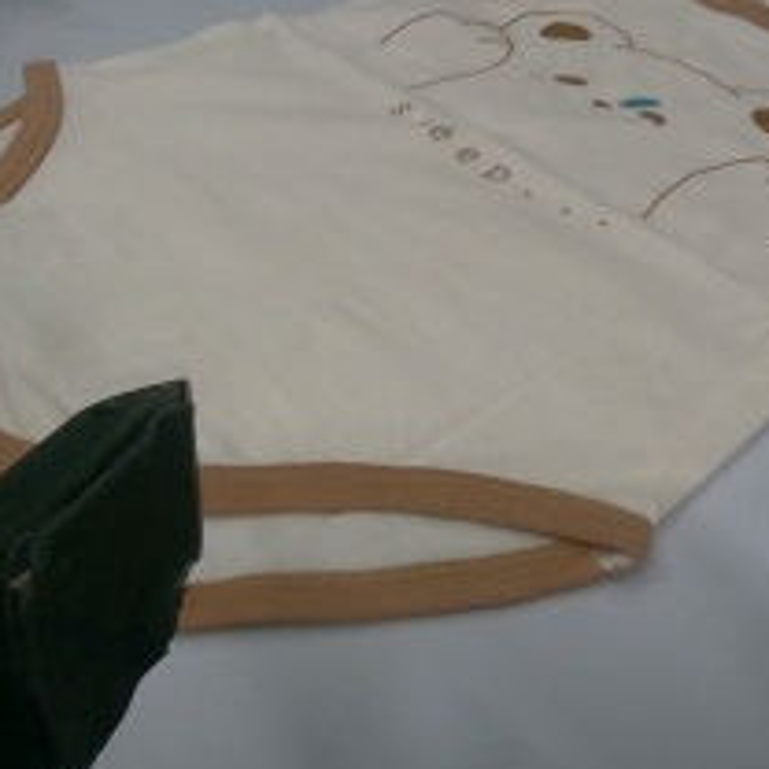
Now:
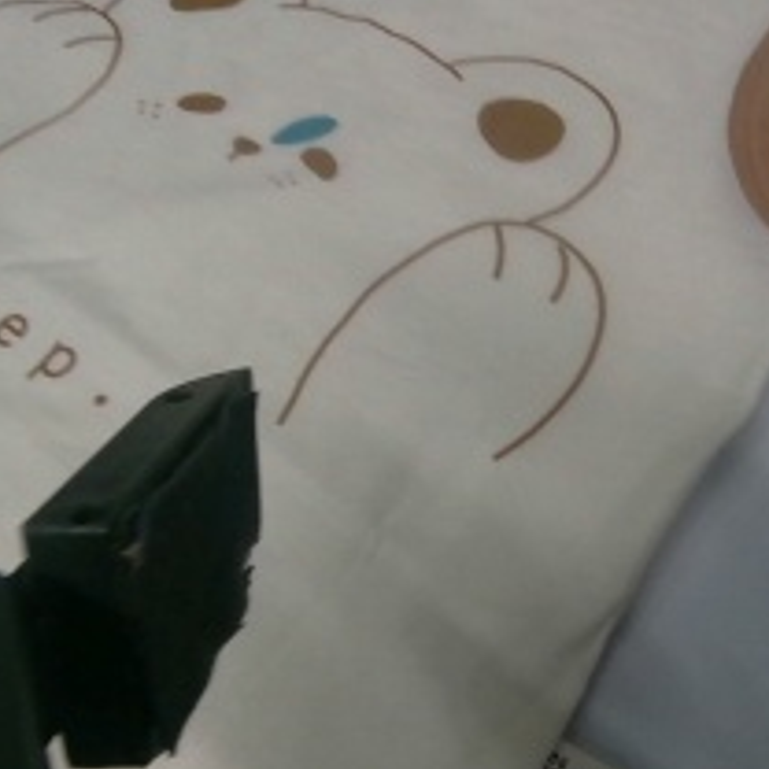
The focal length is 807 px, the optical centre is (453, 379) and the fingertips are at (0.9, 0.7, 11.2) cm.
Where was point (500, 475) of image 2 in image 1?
out of view
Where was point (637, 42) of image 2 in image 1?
out of view
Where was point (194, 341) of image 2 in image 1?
[584, 178]
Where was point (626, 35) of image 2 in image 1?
out of view
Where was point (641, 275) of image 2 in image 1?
out of view
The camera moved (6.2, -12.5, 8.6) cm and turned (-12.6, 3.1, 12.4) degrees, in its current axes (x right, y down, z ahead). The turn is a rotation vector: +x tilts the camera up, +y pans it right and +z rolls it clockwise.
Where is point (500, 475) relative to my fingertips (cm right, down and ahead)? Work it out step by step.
In image 1: out of view, so can't triangulate
Depth ≈ 14.6 cm
Right of the camera = (x - centre x) * depth / focal length = (500 - 453) * 14.6 / 807 = 0.9 cm
Down from the camera = (y - centre y) * depth / focal length = (475 - 379) * 14.6 / 807 = 1.7 cm
From the fingertips = (right, down, depth) - fingertips = (0.9, 1.7, 14.6) - (0.9, 0.7, 11.2) = (0.0, 1.0, 3.4) cm
Between the fingers? no
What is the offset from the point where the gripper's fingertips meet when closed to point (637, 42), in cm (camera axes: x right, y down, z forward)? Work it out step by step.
In image 1: out of view, so can't triangulate
Depth ≈ 21.0 cm
Right of the camera = (x - centre x) * depth / focal length = (637 - 453) * 21.0 / 807 = 4.8 cm
Down from the camera = (y - centre y) * depth / focal length = (42 - 379) * 21.0 / 807 = -8.8 cm
From the fingertips = (right, down, depth) - fingertips = (4.8, -8.8, 21.0) - (0.9, 0.7, 11.2) = (3.9, -9.5, 9.8) cm
Between the fingers? no
